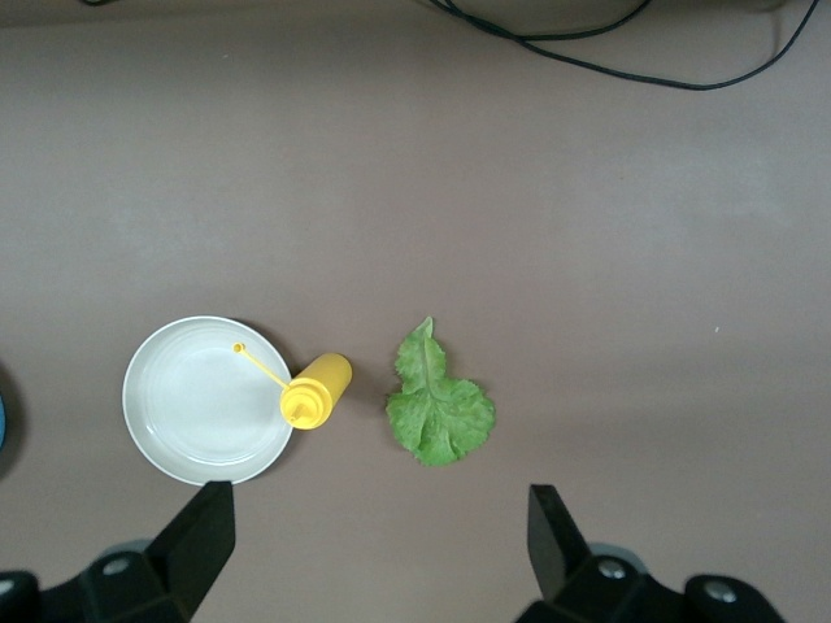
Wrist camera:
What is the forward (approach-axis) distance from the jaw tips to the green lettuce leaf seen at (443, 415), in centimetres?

Approx. 40.4 cm.

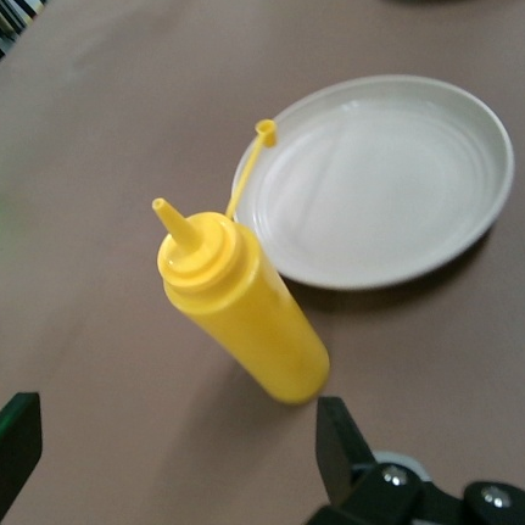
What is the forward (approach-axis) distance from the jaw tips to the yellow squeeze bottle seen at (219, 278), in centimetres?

Approx. 2.9 cm.

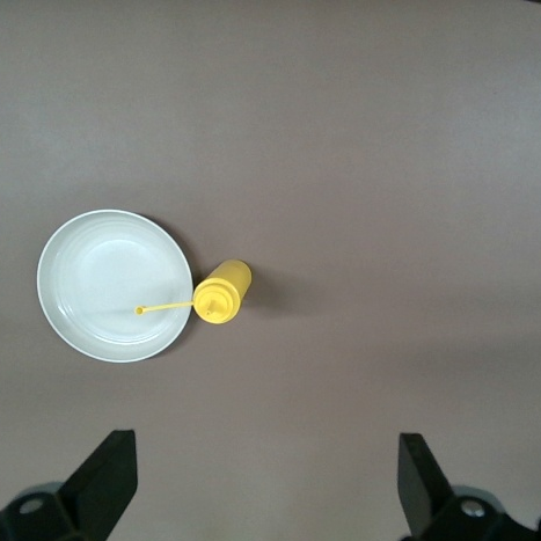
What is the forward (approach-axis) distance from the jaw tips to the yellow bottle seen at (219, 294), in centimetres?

Approx. 27.9 cm.

